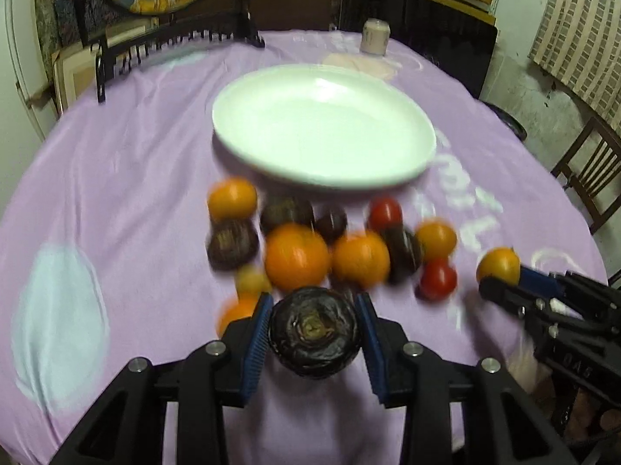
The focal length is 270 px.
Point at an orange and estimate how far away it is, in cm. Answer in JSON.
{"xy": [297, 255], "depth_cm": 16.6}
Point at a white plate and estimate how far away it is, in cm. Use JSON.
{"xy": [312, 124], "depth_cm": 29.7}
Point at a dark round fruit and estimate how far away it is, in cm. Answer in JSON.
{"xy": [314, 330], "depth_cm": 9.8}
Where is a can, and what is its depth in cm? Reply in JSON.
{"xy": [377, 30], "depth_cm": 47.6}
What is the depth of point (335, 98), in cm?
34.0
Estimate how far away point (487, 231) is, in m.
0.234
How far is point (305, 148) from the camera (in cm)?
26.9
